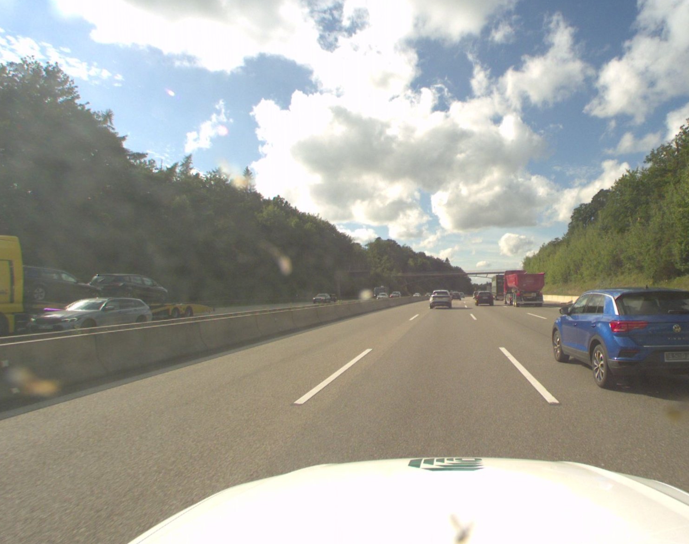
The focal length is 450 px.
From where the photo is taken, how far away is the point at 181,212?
66504mm

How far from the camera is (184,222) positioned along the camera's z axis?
65.9 meters

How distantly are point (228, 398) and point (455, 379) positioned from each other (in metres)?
3.59

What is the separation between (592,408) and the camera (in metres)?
5.15

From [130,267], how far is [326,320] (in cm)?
3773

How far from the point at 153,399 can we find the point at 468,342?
8348 millimetres

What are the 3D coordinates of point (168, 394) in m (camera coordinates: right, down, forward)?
(-2.60, 1.88, 7.62)

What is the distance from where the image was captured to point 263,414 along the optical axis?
5968 mm

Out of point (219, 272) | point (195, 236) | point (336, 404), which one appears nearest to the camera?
point (336, 404)

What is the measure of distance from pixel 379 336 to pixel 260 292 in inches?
2630

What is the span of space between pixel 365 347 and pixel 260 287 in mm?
71396

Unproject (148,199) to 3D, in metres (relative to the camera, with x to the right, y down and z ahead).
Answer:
(-22.70, -8.50, 61.30)

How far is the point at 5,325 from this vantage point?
19824 millimetres

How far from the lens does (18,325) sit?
798 inches

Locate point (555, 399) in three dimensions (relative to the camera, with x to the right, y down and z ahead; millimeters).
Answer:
(2889, 1732, 5638)

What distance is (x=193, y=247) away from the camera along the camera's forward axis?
6982cm

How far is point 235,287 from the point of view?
238 ft

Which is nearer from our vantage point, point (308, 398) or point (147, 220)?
point (308, 398)

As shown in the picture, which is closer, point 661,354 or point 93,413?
point 661,354

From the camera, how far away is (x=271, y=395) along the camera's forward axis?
23.3ft

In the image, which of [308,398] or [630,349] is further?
[308,398]

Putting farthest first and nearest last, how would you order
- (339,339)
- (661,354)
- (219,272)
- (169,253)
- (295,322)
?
(219,272) > (169,253) > (295,322) > (339,339) > (661,354)

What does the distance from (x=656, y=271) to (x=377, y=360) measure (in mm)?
35698
